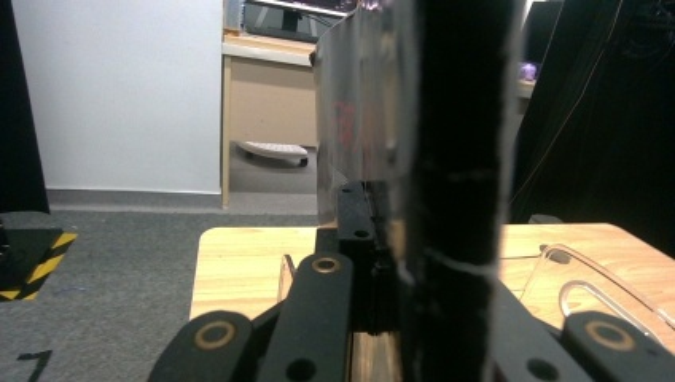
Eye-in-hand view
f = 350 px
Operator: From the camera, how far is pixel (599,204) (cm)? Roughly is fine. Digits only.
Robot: 156
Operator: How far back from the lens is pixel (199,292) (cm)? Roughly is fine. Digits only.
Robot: 37
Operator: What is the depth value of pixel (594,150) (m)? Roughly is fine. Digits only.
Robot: 1.50
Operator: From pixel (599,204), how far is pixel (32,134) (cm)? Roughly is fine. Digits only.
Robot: 220
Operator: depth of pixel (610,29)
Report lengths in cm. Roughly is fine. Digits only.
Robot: 125
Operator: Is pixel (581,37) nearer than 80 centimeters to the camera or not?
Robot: no
